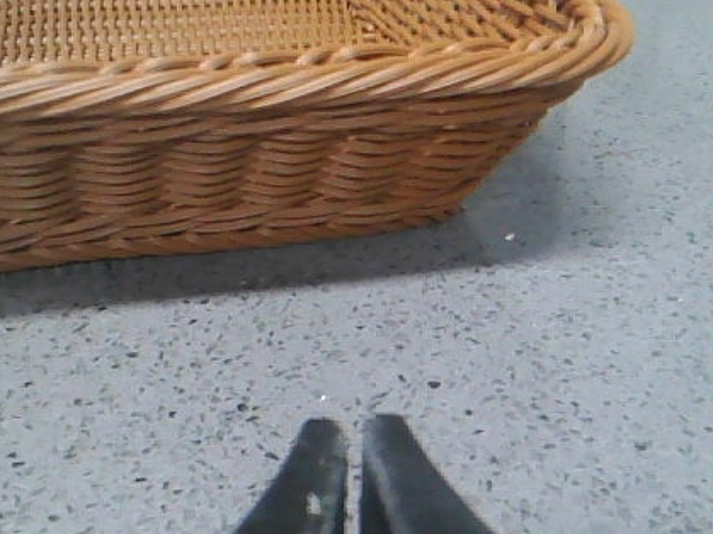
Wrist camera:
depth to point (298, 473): 9 centimetres.
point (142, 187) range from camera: 21 centimetres.
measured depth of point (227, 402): 19 centimetres.
